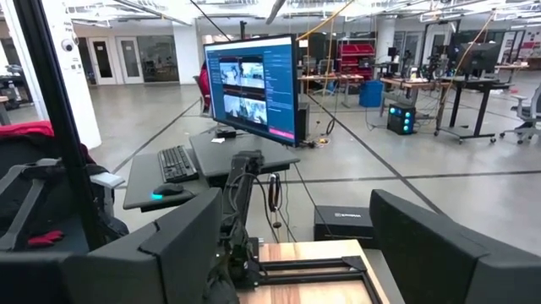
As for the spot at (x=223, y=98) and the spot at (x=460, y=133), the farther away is the spot at (x=460, y=133).
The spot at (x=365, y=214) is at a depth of 2.2 meters.
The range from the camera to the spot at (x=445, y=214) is 2.6 meters.
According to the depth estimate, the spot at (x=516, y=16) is 4.8 meters from the camera.
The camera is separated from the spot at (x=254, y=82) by 1.2 meters.
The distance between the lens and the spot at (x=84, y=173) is 0.7 meters.
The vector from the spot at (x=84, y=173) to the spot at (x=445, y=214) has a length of 3.0 meters.
